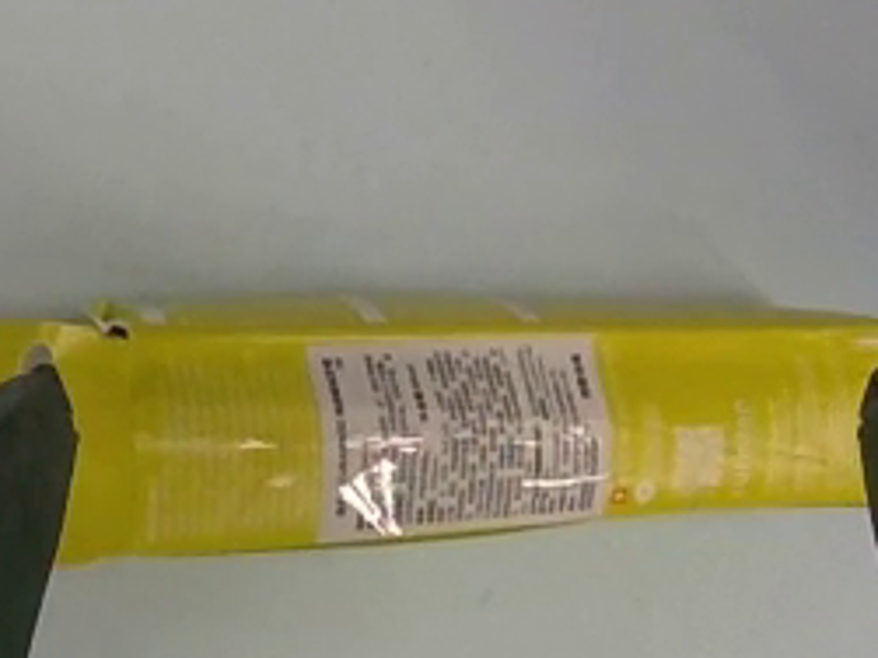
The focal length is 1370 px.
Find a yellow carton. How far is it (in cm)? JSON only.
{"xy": [243, 425], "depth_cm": 21.1}
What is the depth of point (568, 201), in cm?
29.0
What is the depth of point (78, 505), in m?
0.20
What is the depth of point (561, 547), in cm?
27.9
